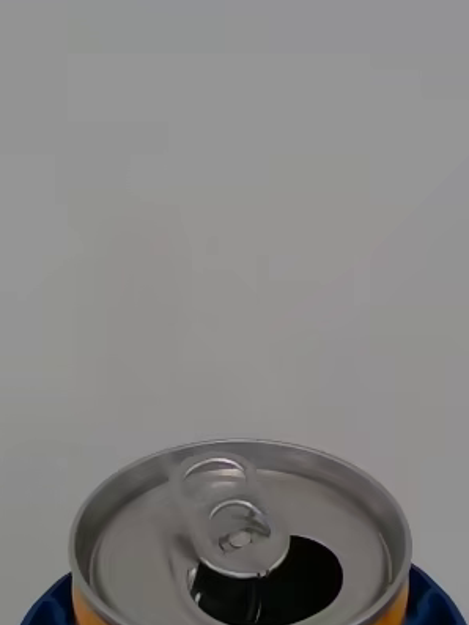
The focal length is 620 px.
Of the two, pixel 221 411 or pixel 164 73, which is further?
pixel 221 411

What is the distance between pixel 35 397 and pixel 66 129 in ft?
0.365

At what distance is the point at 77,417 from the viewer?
0.891 feet

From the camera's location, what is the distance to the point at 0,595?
29.6cm

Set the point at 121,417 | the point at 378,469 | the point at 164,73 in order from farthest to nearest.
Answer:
1. the point at 378,469
2. the point at 121,417
3. the point at 164,73

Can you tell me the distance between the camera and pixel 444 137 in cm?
27.2

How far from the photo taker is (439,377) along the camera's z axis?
0.297 metres

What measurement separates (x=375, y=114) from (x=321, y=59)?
31 millimetres

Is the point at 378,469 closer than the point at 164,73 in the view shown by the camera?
No

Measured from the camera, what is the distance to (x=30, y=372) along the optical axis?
0.858 feet

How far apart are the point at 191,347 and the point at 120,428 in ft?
0.165

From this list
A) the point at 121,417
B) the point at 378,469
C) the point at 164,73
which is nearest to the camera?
the point at 164,73

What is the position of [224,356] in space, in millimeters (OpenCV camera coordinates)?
(-5, 20, 273)

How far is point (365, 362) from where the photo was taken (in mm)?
287

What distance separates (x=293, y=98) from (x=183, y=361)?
119 mm

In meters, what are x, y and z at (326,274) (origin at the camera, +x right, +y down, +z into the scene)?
(0.040, -0.016, 0.275)

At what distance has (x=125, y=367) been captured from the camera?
0.878 ft

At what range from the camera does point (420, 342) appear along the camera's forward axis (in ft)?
0.949

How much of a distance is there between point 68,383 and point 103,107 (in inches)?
4.47

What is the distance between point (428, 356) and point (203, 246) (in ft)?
0.390

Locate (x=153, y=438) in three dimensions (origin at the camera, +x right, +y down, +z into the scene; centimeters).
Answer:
(-3.7, 5.8, 28.2)

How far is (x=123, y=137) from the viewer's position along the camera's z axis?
25.1 centimetres
